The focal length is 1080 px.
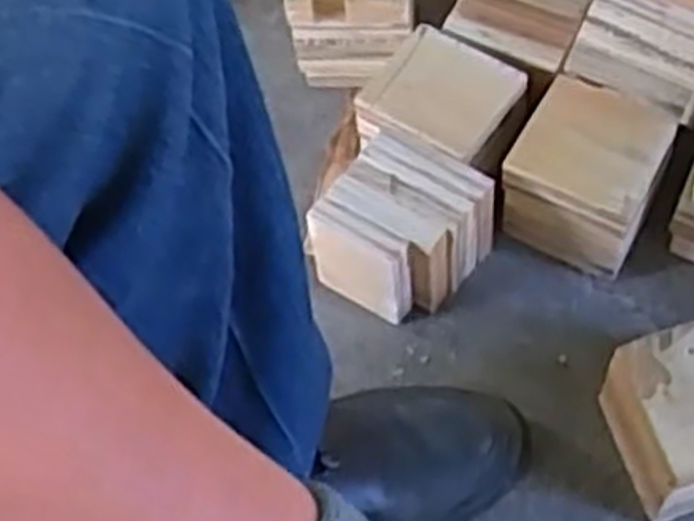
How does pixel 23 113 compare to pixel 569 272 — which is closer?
pixel 23 113

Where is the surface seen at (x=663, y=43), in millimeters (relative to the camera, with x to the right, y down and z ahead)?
(218, -150, 723)

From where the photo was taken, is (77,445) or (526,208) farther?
(526,208)

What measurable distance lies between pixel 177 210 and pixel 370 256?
30.7 centimetres

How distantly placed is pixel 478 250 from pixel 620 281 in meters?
0.109

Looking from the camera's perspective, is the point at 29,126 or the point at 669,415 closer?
the point at 29,126

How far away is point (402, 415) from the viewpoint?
2.216ft

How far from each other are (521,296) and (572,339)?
0.161 feet

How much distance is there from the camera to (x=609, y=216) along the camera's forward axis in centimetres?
71.4

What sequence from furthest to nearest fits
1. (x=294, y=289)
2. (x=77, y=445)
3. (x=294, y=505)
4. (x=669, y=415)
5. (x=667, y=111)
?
(x=667, y=111)
(x=669, y=415)
(x=294, y=289)
(x=294, y=505)
(x=77, y=445)

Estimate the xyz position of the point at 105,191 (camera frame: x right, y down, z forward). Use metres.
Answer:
(-0.079, -0.023, 0.371)

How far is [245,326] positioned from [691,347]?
0.956ft

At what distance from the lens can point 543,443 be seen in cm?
71.6

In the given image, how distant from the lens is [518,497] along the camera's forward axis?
0.679m

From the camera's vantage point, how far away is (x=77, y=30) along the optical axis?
1.033 ft

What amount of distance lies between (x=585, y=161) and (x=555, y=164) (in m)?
0.022

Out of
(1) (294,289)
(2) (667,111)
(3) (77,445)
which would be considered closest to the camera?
(3) (77,445)

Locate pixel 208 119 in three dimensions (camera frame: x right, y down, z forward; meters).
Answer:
(-0.049, -0.051, 0.399)

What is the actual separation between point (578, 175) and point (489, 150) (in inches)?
2.62

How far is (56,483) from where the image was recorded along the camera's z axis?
29.9 centimetres

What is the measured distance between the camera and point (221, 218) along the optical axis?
430 millimetres

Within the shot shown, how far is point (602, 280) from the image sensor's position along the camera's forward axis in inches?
30.55

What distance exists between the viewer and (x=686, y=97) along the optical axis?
71.7cm
